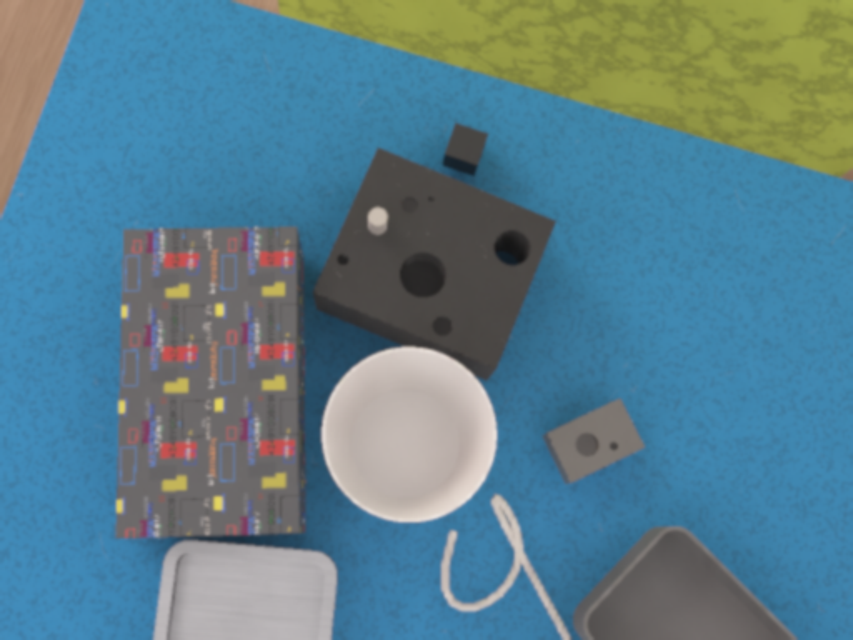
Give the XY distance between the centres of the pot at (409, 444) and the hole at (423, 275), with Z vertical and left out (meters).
Approx. 0.12 metres.

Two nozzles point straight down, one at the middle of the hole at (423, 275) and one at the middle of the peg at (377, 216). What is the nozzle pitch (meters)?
Approx. 0.05 metres.

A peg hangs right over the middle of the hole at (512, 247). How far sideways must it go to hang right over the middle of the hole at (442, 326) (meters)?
Approx. 0.08 metres.

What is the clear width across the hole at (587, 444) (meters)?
Approx. 0.02 metres.

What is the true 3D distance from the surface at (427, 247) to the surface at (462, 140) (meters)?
Approx. 0.11 metres.

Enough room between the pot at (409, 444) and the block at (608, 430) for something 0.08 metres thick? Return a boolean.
False

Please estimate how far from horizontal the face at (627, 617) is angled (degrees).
Approx. 0 degrees.

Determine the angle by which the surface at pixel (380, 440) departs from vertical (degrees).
Approx. 90 degrees.

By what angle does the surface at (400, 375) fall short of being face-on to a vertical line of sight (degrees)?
Approx. 76 degrees.

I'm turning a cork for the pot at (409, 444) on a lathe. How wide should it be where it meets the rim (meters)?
Approx. 0.12 metres.

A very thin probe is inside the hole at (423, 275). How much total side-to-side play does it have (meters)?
Approx. 0.03 metres.

